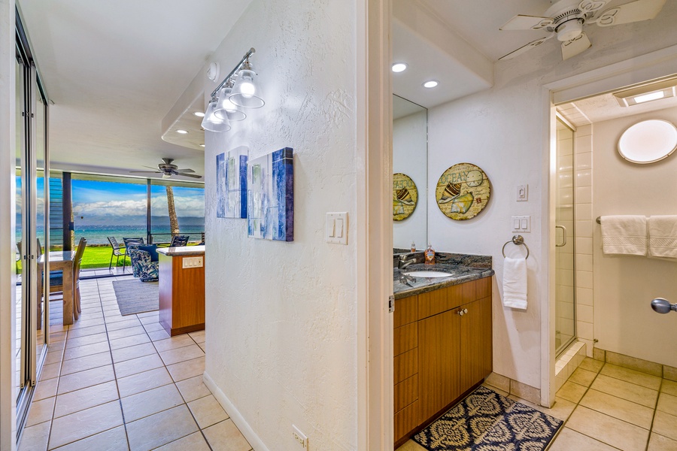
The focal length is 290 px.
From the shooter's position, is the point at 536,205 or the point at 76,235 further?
the point at 76,235

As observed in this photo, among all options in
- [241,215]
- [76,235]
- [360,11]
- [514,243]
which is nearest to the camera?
[360,11]

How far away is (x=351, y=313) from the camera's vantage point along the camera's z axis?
1045mm

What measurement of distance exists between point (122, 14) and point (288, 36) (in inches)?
46.6

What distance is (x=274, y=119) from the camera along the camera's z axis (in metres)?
1.50

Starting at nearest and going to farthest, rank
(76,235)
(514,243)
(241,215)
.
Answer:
1. (241,215)
2. (514,243)
3. (76,235)

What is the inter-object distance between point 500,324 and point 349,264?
1754mm

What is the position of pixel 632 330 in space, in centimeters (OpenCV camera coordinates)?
(244, 87, 244)

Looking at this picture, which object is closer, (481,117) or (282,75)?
(282,75)

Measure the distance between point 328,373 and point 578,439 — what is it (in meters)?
1.60

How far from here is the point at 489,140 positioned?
2.26m

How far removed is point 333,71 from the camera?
1.13 meters

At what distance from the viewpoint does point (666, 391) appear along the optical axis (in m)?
2.09

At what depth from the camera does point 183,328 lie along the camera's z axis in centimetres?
332

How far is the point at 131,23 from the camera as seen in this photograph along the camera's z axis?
1859mm

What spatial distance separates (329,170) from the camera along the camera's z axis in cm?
115

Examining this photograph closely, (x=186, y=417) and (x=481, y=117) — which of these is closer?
(x=186, y=417)

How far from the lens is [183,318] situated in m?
3.31

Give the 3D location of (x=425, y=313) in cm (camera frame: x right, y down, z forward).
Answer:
(48, 49, 162)

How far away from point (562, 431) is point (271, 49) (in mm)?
2707

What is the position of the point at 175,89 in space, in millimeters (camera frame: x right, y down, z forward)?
(-1549, -1299, 2795)

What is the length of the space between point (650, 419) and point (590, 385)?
1.29 ft

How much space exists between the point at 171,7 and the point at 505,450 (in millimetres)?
3092
